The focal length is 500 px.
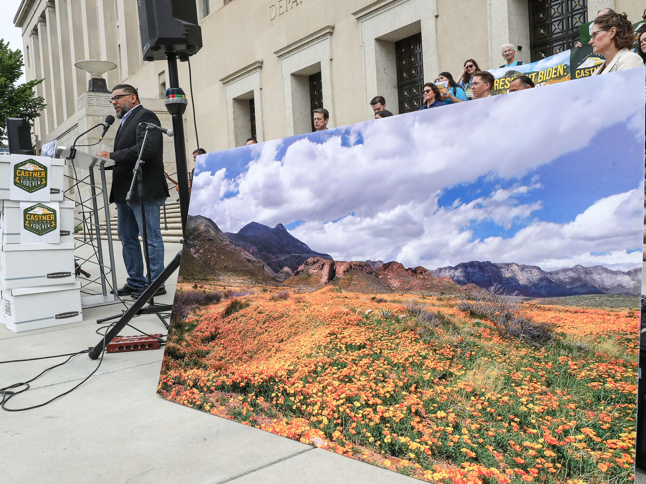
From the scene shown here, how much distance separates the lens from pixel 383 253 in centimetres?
218

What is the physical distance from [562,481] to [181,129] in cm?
303

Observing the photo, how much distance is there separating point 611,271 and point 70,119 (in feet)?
78.0

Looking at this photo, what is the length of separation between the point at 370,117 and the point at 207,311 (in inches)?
411

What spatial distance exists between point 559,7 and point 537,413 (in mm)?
9849

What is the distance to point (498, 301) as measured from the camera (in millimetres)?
1875

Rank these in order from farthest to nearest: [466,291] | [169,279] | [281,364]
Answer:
[169,279], [281,364], [466,291]

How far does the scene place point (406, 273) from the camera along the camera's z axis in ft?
6.90

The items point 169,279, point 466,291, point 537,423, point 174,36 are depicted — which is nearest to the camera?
point 537,423

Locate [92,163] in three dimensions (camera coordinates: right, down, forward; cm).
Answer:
(-243, -83, 529)

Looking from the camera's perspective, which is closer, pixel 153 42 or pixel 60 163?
pixel 153 42

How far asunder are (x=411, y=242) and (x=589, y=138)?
2.47 ft

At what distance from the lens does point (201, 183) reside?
2.93 m

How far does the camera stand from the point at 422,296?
2.04 m

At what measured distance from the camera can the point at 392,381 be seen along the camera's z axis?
196 cm

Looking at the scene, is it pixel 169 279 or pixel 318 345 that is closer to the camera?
pixel 318 345

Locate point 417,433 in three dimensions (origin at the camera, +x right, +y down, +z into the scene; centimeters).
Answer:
(34, 69, 181)

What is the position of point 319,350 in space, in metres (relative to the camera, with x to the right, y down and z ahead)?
(-0.02, 0.48, 2.21)

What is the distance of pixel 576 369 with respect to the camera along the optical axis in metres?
1.66

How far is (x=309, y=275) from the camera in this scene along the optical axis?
240 cm

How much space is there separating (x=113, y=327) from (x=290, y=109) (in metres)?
12.6

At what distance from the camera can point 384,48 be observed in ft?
40.4

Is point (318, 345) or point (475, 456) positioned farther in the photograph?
point (318, 345)
